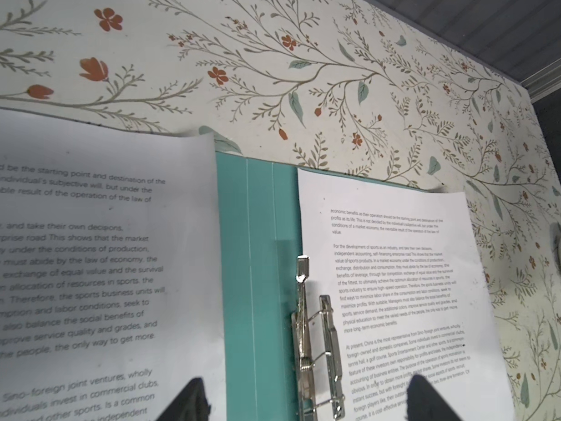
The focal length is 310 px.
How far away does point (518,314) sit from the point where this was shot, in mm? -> 342 millimeters
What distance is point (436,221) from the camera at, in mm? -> 306 millimeters
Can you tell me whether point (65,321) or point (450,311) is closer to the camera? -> Point (65,321)
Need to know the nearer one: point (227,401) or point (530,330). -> Point (227,401)
